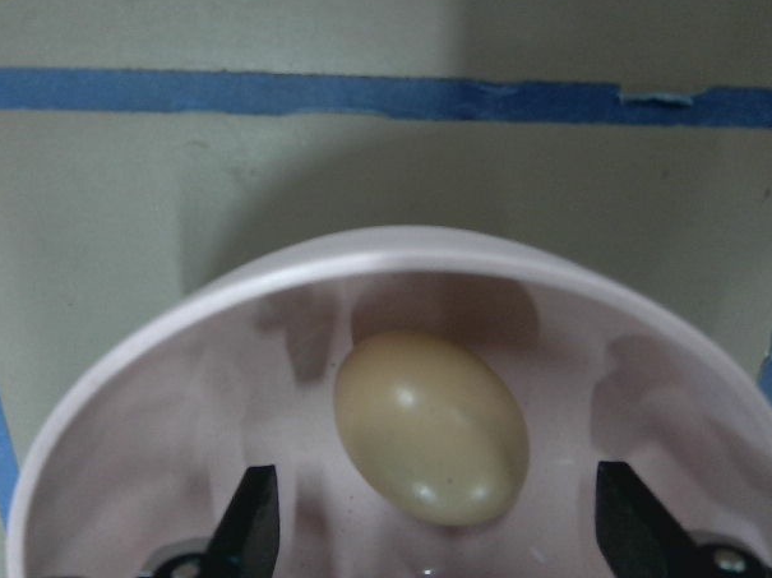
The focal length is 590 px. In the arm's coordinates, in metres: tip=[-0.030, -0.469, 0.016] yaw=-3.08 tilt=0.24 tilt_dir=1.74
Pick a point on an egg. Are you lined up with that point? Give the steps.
Egg: at (431, 428)
Spot straight below the gripper: (433, 486)
Gap right in the picture ≈ -0.002 m
Gap up in the picture ≈ 0.028 m
Picture right, in the arm's axes = (cos(yaw), sin(yaw)) = (cos(-3.08), sin(-3.08)) = (-0.998, -0.062)
Picture up, in the arm's axes = (-sin(yaw), cos(yaw)) = (0.062, -0.998)
Move = gap right × picture right + gap up × picture up = -0.002 × (-0.998, -0.062) + 0.028 × (0.062, -0.998) = (0.004, -0.028) m
New position = tip + move = (-0.030, -0.469) + (0.004, -0.028) = (-0.026, -0.497) m
Distance to move = √(0.004² + (-0.028)²) = 0.028 m
Lined up (within 0.02 m)? 0.028 ≥ 0.02, so no
